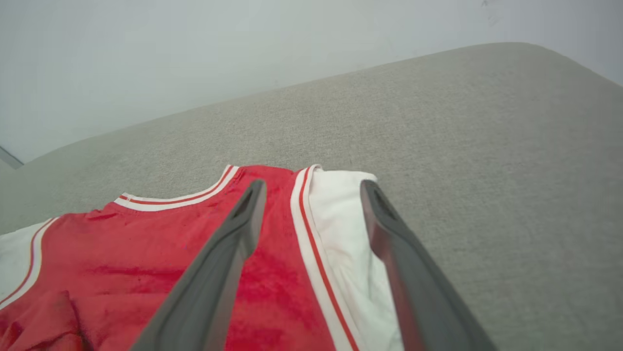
Tell me how far into the scene the spot at (222, 15) sits, measured from the camera. Answer in m. Number only.
=> 0.479
Which is at a greater distance from the camera, the spot at (430, 161) or the spot at (434, 29)?
=> spot at (434, 29)
what depth is the spot at (537, 218) at
Answer in m. Number only.
=> 0.158
Find the distance between the spot at (122, 232) and the spot at (222, 15). Answer in m. Number only.
=> 0.457
From where this photo was taken, how far away is the spot at (145, 31) (m)? Number only.
=> 0.496
What's the camera's distance to the spot at (122, 232) (m)? Number only.
=> 0.224
How far off is the spot at (207, 156) from whoever took this picture (m)? Number only.
=> 0.296
What distance separates the spot at (537, 218) from the spot at (207, 156) (m)? Number only.
=> 0.322
